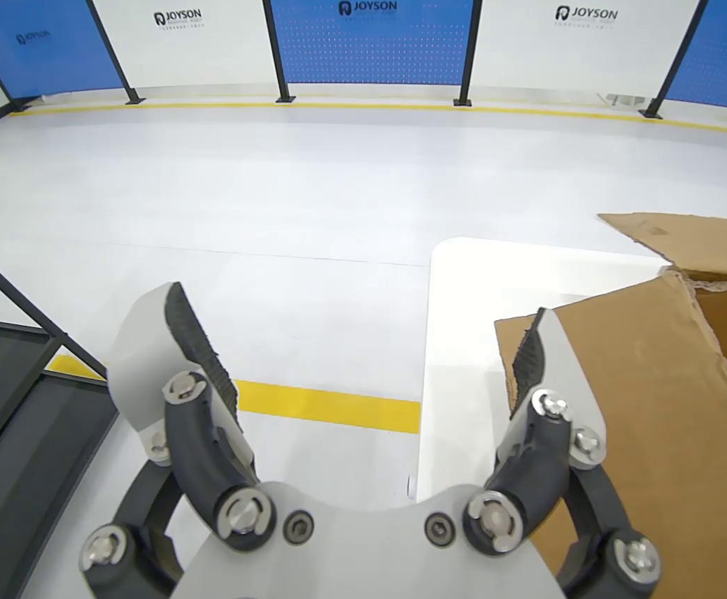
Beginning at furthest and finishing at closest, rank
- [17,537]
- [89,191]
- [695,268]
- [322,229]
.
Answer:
[89,191]
[322,229]
[17,537]
[695,268]

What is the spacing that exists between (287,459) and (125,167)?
2.161 m

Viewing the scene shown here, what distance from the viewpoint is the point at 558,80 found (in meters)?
2.408

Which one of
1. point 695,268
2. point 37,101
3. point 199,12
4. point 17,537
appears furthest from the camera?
point 37,101

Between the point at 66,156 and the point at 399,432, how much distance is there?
287.7 cm

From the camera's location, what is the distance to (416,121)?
2404mm

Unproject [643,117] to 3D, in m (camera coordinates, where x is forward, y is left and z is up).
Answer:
(2.481, -2.214, 1.445)

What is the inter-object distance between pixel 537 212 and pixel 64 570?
218.8 centimetres

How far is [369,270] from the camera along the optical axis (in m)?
1.433

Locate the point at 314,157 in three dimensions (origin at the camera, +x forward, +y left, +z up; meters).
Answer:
(2.080, 0.306, 0.889)

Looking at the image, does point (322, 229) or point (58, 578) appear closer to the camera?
point (58, 578)

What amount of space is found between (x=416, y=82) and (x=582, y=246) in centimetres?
188.5

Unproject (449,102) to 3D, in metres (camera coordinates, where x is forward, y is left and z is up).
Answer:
(2.636, -0.693, 1.587)

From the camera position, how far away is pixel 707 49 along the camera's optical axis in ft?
6.886

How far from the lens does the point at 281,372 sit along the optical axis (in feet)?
3.722

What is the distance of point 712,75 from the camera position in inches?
86.83

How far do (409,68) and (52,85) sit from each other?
3.329 metres

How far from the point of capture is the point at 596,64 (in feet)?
7.535

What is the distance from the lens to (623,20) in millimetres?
2077

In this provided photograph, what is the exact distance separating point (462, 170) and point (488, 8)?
1268 millimetres

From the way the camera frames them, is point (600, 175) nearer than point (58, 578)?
No

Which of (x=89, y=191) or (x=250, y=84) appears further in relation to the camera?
(x=250, y=84)

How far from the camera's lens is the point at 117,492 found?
0.884 m
